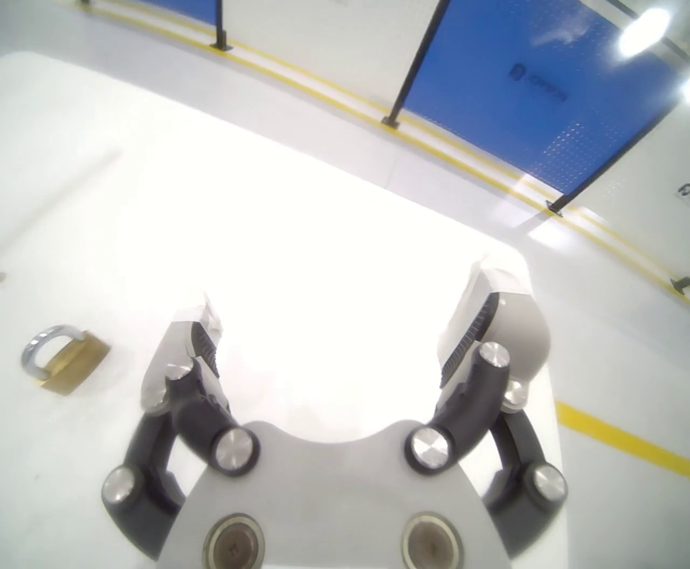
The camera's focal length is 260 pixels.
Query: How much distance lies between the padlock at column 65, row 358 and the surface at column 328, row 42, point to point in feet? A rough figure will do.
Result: 8 feet
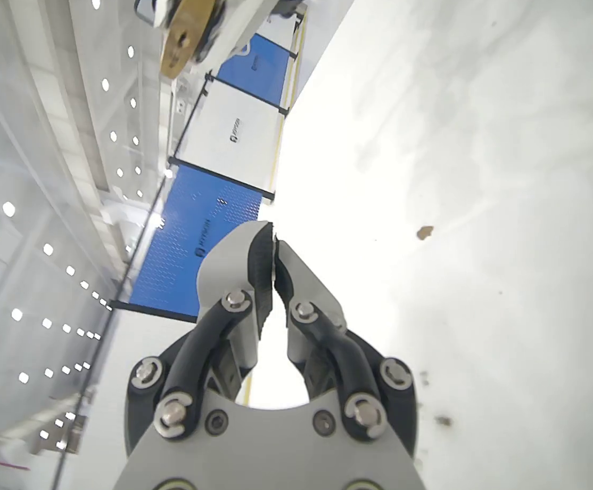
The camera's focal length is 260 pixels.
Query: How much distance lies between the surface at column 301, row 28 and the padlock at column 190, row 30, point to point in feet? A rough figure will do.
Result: 18 feet
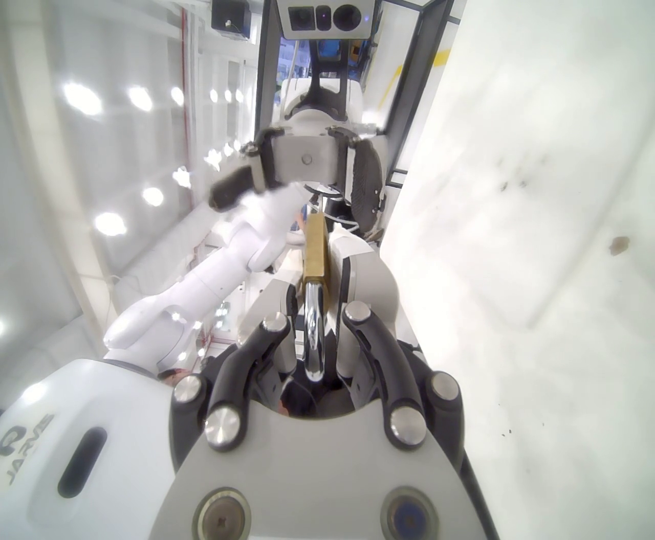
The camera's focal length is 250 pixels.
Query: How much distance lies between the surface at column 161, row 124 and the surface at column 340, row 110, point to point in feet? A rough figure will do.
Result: 17 feet
